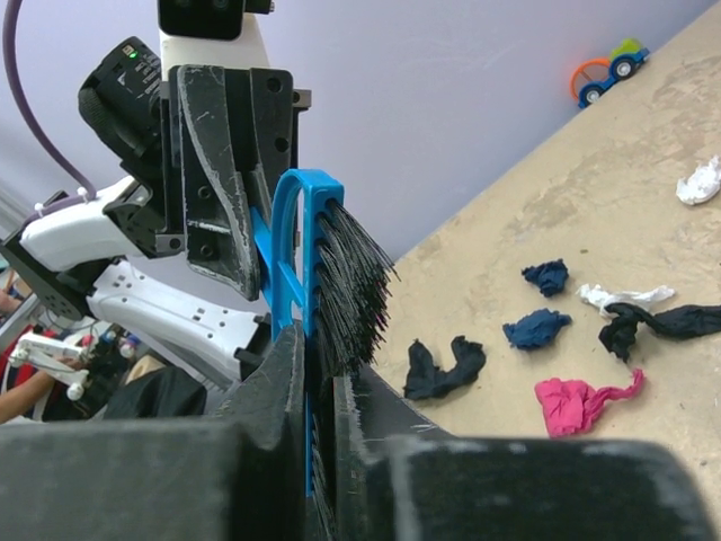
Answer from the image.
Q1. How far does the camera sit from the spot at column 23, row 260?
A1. 19.2 in

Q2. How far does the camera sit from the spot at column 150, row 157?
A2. 11.6 in

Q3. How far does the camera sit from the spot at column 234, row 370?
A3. 20.4 in

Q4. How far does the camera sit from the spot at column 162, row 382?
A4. 31.3 in

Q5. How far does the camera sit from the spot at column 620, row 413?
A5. 14.6 in

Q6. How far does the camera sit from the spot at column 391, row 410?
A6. 3.3 in

